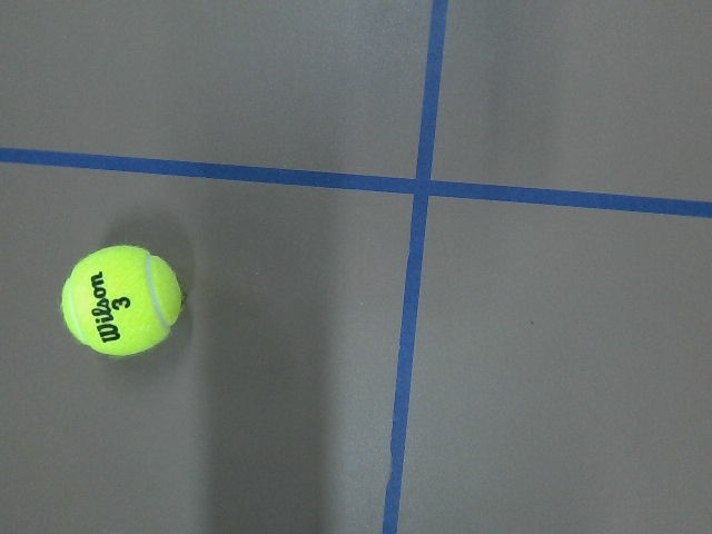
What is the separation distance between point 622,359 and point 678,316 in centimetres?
4.6

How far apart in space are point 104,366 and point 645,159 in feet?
1.301

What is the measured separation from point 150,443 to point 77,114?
23.8 centimetres

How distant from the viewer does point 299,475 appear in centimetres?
36.1

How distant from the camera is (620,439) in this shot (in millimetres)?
346

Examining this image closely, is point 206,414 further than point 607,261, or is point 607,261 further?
point 206,414

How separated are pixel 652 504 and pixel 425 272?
22.1 centimetres

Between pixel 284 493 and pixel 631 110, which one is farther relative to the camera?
pixel 284 493

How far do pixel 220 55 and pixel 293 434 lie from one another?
26.6cm

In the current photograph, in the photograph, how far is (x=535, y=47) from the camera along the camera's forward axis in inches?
13.20

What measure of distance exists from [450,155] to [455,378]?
5.96 inches

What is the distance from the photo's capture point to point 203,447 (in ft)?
1.196

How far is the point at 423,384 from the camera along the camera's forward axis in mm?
353

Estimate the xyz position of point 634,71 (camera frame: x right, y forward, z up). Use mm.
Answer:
(181, 332, 126)

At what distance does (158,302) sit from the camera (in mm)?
309

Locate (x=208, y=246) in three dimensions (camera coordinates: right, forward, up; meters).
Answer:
(-0.103, 0.357, 0.013)

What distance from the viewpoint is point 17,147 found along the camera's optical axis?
36.0 cm

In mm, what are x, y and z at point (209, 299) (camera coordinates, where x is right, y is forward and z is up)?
(-102, 359, -24)

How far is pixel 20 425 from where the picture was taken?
0.372 meters

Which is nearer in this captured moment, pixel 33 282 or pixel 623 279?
pixel 623 279

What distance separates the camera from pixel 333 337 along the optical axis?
355mm
